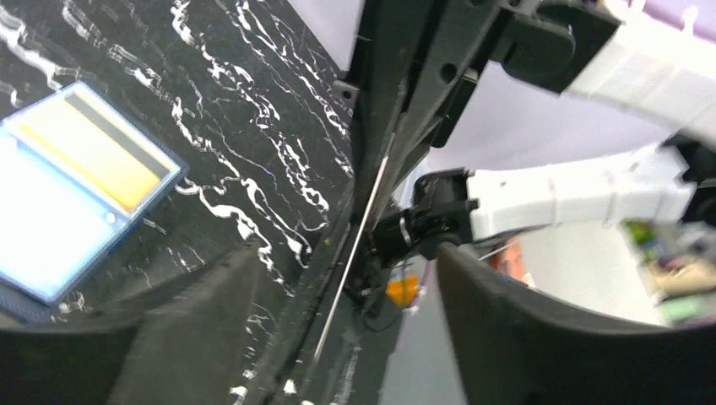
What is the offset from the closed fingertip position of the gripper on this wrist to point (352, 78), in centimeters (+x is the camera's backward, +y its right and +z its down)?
(-7.2, 0.3, -9.5)

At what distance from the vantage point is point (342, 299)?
0.420m

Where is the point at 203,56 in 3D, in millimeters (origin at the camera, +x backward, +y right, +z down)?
(-394, -160, -163)

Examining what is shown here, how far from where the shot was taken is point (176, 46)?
1.215 feet

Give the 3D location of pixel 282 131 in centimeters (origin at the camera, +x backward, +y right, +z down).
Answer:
(-44.6, -8.4, -9.1)

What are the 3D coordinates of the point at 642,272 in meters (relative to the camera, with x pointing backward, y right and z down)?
(-2.359, 1.904, 0.438)

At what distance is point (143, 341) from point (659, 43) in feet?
1.127

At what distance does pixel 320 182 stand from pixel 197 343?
0.374 meters

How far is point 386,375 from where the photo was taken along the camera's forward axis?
1.382ft

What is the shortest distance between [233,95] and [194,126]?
76 millimetres

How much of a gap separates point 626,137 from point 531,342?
0.676 metres

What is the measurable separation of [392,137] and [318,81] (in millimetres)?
421

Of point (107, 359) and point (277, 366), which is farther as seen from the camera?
point (277, 366)

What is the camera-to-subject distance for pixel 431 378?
48.5 centimetres

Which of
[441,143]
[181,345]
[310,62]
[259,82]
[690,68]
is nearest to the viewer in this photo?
[181,345]

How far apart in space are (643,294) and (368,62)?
2851 millimetres

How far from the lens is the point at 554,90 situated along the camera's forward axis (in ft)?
0.876

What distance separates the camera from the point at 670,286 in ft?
7.259

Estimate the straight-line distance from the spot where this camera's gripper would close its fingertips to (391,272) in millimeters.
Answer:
366

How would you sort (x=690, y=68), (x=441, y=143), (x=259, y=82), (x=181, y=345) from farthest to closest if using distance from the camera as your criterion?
1. (x=259, y=82)
2. (x=690, y=68)
3. (x=441, y=143)
4. (x=181, y=345)

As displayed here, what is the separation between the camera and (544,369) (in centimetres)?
7.1

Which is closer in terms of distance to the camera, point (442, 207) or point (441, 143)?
point (441, 143)

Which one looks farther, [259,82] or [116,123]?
[259,82]

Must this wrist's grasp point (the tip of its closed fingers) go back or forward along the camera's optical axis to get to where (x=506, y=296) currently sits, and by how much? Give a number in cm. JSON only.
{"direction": "back", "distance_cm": 6.0}

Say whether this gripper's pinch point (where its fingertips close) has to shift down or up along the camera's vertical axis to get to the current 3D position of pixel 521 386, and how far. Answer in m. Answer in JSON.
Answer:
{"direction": "down", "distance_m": 0.023}

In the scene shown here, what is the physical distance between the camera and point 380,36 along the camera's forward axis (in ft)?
0.547

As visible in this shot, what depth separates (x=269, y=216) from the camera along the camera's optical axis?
381 millimetres
